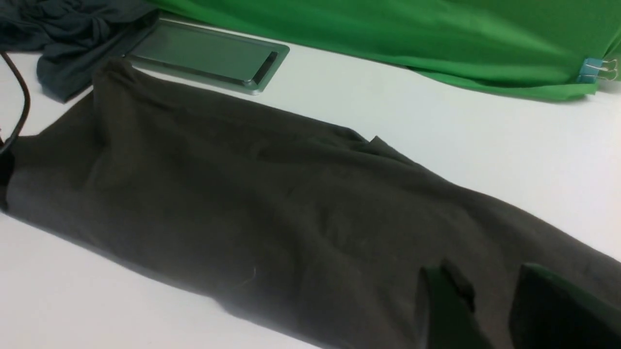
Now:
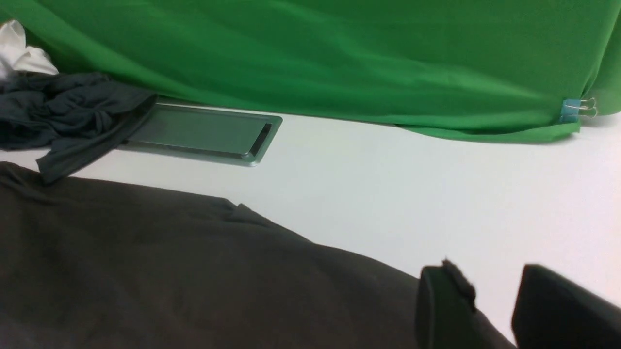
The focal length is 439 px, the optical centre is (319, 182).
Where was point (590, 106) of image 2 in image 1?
[610, 68]
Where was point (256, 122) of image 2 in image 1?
[261, 49]
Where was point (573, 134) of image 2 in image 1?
[588, 95]
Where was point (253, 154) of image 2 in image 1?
[256, 82]
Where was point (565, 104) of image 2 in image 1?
[586, 63]
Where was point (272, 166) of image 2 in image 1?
[276, 96]
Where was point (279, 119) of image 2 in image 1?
[286, 48]
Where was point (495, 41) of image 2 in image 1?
out of view
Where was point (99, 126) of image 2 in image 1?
[96, 34]
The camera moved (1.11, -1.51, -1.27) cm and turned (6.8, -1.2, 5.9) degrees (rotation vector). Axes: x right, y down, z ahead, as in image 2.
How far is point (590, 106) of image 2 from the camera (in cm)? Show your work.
In image 1: (610, 68)
Lens distortion: small
Without the rotation = (610, 68) rotated by (-6.8, 1.2, -5.9) degrees = (605, 92)
Disparity in x = 605 - 590 = 15 px
Pixels from centre = 605 - 319 = 286 px
Depth = (focal length * move right - pixels from centre * move ahead) / disparity = (439 * 1.11 - 286 * (-1.27)) / 15 = (487.29 - (-363.22)) / 15 = 850.51 / 15 = 56.7 cm
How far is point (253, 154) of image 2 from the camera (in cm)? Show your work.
In image 1: (256, 82)
Lens distortion: small
Without the rotation = (256, 82) rotated by (-6.8, 1.2, -5.9) degrees = (259, 142)
Disparity in y = 142 - 154 = -12 px
Pixels from centre = 142 - 182 = -40 px
Depth = (focal length * move down - pixels from centre * move ahead) / disparity = (439 * (-1.51) - (-40) * (-1.27)) / (-12) = (-662.89 - 50.8) / (-12) = -713.69 / (-12) = 59.5 cm
